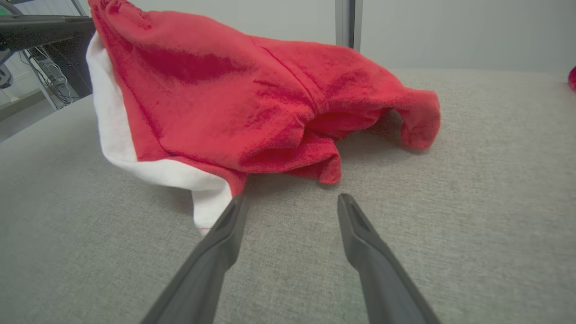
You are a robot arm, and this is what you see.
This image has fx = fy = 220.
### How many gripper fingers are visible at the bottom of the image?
Two gripper fingers.

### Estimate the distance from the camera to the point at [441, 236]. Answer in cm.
11.6 cm

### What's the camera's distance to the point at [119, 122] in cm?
14.9 cm

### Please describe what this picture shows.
The picture shows a red and white piece of fabric bunched up on a grey surface, with the two dark fingers of a gripper in the foreground.

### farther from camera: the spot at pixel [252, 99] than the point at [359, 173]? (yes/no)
no

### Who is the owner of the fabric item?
The owner cannot be determined from the photo.

